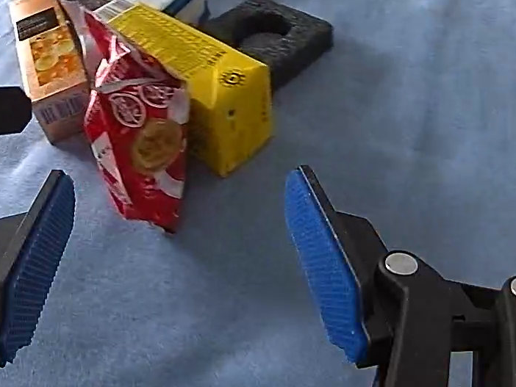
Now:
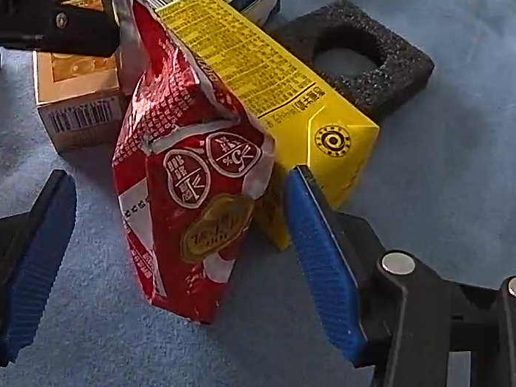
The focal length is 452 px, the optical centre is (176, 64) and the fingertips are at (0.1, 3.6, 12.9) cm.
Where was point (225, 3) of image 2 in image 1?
[156, 10]
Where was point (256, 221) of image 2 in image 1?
[193, 148]
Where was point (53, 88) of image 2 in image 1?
[39, 89]
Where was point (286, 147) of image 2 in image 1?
[197, 87]
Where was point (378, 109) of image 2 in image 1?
[285, 65]
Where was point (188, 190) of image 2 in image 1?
[129, 116]
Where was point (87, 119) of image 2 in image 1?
[67, 109]
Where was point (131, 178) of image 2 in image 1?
[98, 130]
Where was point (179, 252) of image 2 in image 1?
[132, 162]
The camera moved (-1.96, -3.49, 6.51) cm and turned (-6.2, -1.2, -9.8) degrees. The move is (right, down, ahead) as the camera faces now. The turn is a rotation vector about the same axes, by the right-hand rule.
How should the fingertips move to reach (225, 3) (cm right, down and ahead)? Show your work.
Match in image 1: (156, 10)
Lens distortion: small
Corrected for the turn = (156, 10) rotated by (6.2, 1.2, 9.8) degrees = (179, -42)
Shift in x = 179 - 225 = -46 px
Pixels from centre = 179 - 176 = 3 px
Depth = (focal length · move right - pixels from centre · move ahead) / shift = (452 · (-1.96) - 3 · 6.51) / (-46) = (-885.92 - 19.53) / (-46) = -905.45 / (-46) = 19.7 cm
Right of the camera = (x - centre x) · depth / focal length = (225 - 176) · 19.7 / 452 = 2.1 cm
Down from the camera = (y - centre y) · depth / focal length = (3 - 64) · 19.7 / 452 = -2.7 cm
From the fingertips = (right, down, depth) - fingertips = (2.1, -2.7, 19.7) - (0.1, 3.6, 12.9) = (2.0, -6.3, 6.8) cm
Between the fingers? no
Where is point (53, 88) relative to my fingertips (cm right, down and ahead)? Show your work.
Match in image 1: (39, 89)
Lens distortion: small
Corrected for the turn = (39, 89) rotated by (6.2, 1.2, 9.8) degrees = (51, 17)
Shift in y = 17 - 88 = -71 px
Pixels from centre = 17 - 64 = -47 px
Depth = (focal length · move down - pixels from centre · move ahead) / shift = (452 · (-3.49) - (-47) · 6.51) / (-71) = (-1577.48 - (-305.97)) / (-71) = -1271.51 / (-71) = 17.9 cm
Right of the camera = (x - centre x) · depth / focal length = (53 - 176) · 17.9 / 452 = -4.9 cm
Down from the camera = (y - centre y) · depth / focal length = (88 - 64) · 17.9 / 452 = 1.0 cm
From the fingertips = (right, down, depth) - fingertips = (-4.9, 1.0, 17.9) - (0.1, 3.6, 12.9) = (-5.0, -2.6, 5.0) cm
Between the fingers? no
